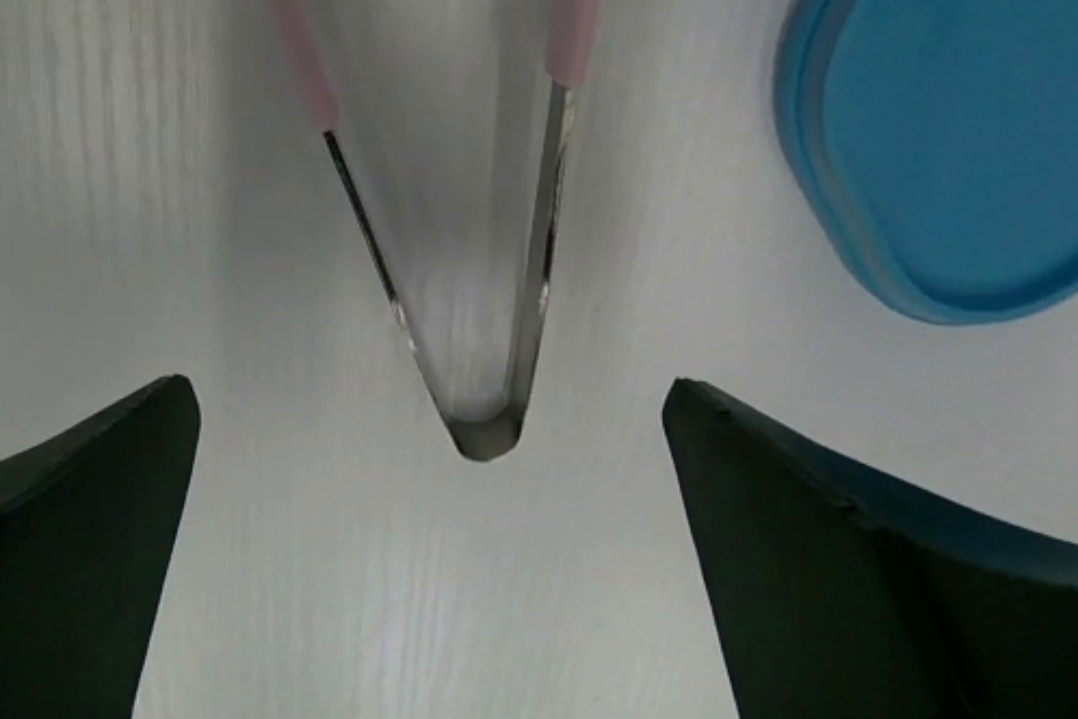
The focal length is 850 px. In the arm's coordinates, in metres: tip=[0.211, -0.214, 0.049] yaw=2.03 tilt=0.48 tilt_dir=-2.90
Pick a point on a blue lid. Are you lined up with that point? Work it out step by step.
Blue lid: pixel (955, 79)
Spot straight below the gripper: (416, 307)
Offset right in the picture ≈ 0.112 m
Offset up in the picture ≈ 0.051 m
Picture right, in the arm's axes = (cos(yaw), sin(yaw)) = (cos(2.03), sin(2.03)) = (-0.443, 0.896)
Picture up, in the arm's axes = (-sin(yaw), cos(yaw)) = (-0.896, -0.443)
Move = offset right × picture right + offset up × picture up = 0.112 × (-0.443, 0.896) + 0.051 × (-0.896, -0.443) = (-0.095, 0.078) m
Target = tip + move = (0.211, -0.214) + (-0.095, 0.078) = (0.116, -0.136) m
Distance to move = √((-0.095)² + 0.078²) = 0.123 m
Lined up (within 0.02 m)? 0.123 ≥ 0.02, so no
